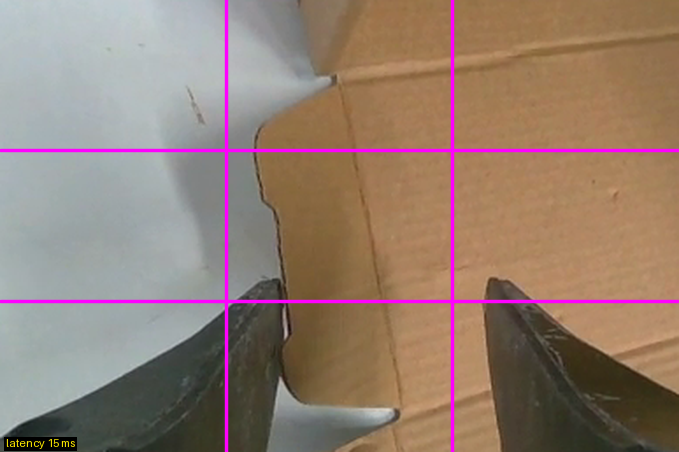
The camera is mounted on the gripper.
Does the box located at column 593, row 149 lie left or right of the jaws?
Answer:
right
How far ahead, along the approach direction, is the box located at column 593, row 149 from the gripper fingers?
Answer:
6.0 centimeters
